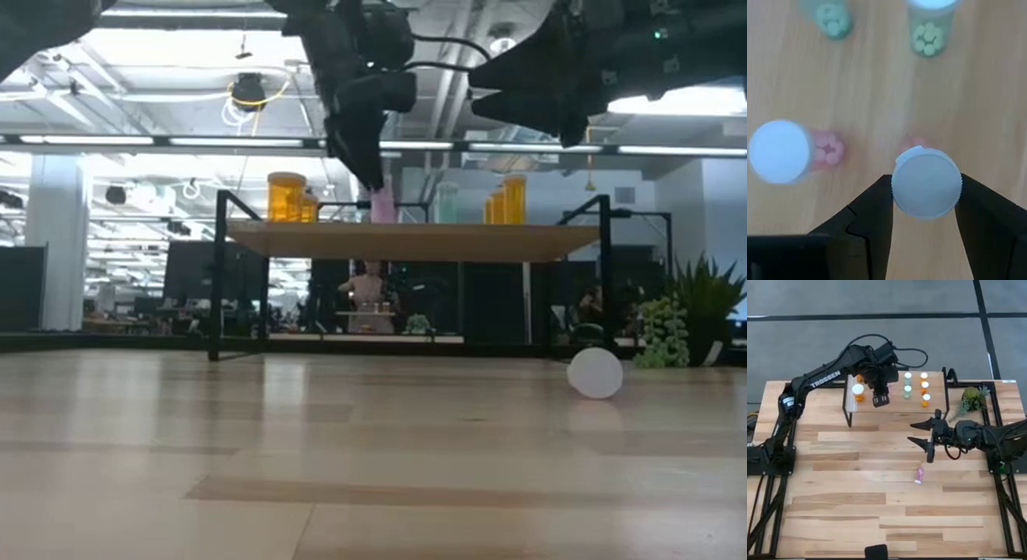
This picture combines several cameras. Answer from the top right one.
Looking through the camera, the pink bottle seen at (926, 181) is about 91 millimetres away.
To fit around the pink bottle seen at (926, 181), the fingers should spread 26 millimetres.
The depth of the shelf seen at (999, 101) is 156 millimetres.
